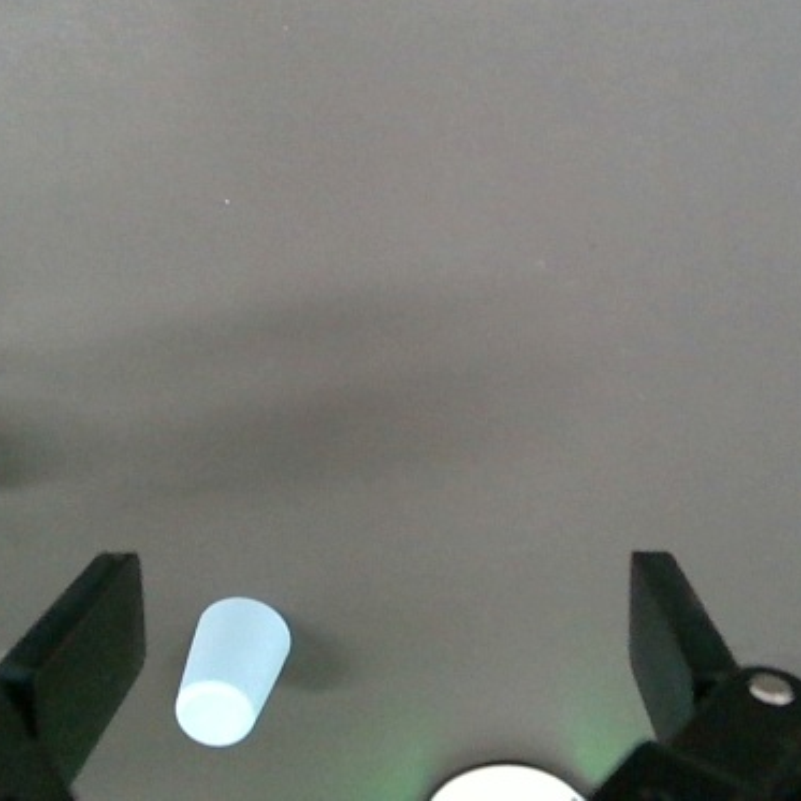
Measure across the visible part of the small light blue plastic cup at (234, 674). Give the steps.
True size ≈ 7.0 cm
Edge pixels: (186, 655), (274, 690)
Size in pixels = √((274 - 186)² + (690 - 655)²) = 95 px
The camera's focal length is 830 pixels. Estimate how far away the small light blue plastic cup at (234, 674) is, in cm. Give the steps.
Distance from the camera = focal length · true size / size in pixels = 830 · 7.0 / 95 = 61.2 cm
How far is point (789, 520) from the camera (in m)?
0.623
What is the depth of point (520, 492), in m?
0.624
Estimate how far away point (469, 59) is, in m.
0.533
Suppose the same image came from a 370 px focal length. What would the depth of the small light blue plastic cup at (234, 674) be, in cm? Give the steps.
Distance from the camera = focal length · true size / size in pixels = 370 · 7.0 / 95 = 27.3 cm
